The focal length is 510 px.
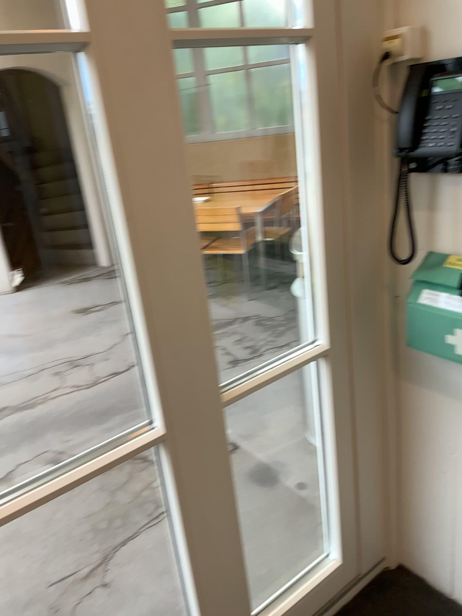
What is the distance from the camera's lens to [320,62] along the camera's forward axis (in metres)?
1.17

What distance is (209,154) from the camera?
204cm

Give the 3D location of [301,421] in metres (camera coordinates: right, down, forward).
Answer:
(0.28, 0.48, 2.03)

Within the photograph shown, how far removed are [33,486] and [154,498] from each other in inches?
54.6

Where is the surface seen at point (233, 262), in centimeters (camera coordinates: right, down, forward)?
(1, -16, 211)

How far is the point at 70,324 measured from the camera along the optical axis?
14.0ft

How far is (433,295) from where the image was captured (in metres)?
1.27

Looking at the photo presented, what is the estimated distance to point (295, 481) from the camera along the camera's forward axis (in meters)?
2.21

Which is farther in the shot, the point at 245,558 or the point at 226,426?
the point at 226,426

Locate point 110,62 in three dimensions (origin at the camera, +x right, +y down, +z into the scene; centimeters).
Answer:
(-21, -41, 88)

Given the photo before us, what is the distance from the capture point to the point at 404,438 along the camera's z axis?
63.9 inches

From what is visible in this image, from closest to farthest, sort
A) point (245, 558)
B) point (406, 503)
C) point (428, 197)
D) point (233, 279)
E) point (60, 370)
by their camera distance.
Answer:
1. point (428, 197)
2. point (406, 503)
3. point (245, 558)
4. point (233, 279)
5. point (60, 370)

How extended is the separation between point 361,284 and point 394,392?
15.8 inches

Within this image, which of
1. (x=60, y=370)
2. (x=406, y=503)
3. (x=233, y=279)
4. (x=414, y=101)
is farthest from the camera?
(x=60, y=370)

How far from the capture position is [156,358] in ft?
3.48

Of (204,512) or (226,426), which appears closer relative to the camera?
(204,512)

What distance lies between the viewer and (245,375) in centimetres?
129

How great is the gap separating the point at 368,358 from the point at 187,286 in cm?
71

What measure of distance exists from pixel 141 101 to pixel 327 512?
4.56ft

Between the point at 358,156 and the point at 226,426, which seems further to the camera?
the point at 226,426

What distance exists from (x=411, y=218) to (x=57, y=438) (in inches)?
89.3

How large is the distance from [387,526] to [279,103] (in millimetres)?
1460

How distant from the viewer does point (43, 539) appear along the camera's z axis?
83.2 inches
